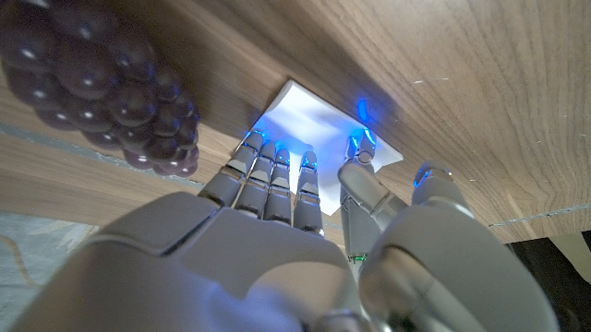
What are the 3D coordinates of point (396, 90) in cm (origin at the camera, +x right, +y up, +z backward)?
(7.1, 5.5, -15.0)

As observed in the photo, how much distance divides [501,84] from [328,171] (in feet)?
0.46

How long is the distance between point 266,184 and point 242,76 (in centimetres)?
7.1

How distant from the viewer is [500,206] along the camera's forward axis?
327 millimetres

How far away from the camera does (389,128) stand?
0.18m

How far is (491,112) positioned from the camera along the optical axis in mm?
169

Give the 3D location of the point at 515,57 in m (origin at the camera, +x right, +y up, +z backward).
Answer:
(0.138, 0.068, -0.131)

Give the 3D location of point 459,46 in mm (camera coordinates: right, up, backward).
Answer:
(97, 71, -125)

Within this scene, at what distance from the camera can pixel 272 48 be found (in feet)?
0.40

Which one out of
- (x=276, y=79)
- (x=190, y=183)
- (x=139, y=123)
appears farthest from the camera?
(x=190, y=183)

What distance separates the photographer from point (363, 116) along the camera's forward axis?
0.552 feet

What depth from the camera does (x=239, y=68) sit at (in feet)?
0.44

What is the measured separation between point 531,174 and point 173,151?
0.38m

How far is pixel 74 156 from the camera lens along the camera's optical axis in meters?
0.20

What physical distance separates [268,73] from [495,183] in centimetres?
31.1

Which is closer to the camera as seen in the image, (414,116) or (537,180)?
(414,116)

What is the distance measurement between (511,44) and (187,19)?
18.8 centimetres

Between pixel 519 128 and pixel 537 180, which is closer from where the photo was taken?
pixel 519 128

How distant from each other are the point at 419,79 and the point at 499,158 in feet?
0.52

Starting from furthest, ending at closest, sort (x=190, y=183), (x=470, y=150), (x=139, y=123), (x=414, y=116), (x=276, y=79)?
1. (x=190, y=183)
2. (x=470, y=150)
3. (x=414, y=116)
4. (x=276, y=79)
5. (x=139, y=123)

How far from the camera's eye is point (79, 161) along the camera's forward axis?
211 millimetres

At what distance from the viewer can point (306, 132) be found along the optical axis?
0.17 m
